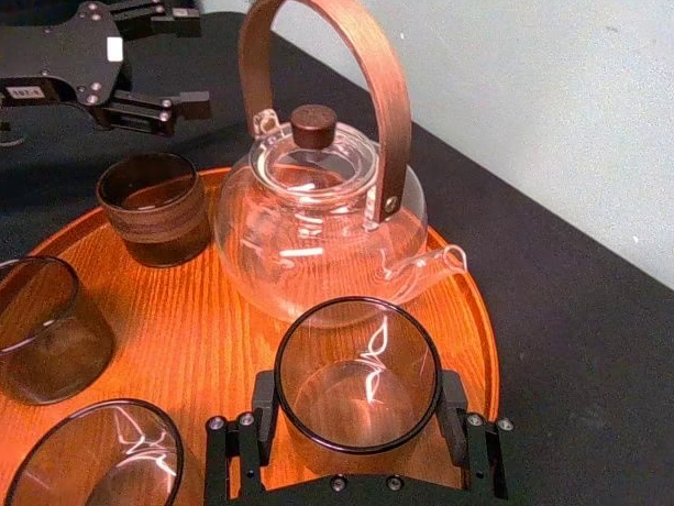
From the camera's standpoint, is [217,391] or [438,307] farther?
[438,307]

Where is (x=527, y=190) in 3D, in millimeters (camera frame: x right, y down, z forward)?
(176, -58, 398)

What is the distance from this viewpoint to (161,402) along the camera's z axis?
0.253m

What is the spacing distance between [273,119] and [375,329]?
165 mm

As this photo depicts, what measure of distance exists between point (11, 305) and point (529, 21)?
41.2 cm

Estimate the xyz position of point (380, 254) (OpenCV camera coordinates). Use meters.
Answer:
(0.025, 0.001, 0.251)

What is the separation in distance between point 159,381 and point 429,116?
1.219 ft

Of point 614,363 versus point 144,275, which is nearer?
point 614,363

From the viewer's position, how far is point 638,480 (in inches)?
8.82

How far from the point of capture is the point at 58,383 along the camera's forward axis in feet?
0.799

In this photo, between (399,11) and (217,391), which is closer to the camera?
(217,391)

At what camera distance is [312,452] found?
16.7 centimetres

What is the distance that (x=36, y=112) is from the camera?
498mm

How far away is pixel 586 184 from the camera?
0.347 m

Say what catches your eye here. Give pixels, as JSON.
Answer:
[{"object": "glass", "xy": [361, 373]}]

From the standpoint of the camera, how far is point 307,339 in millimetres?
189

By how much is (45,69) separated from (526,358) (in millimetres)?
354

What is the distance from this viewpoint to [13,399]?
0.248 meters
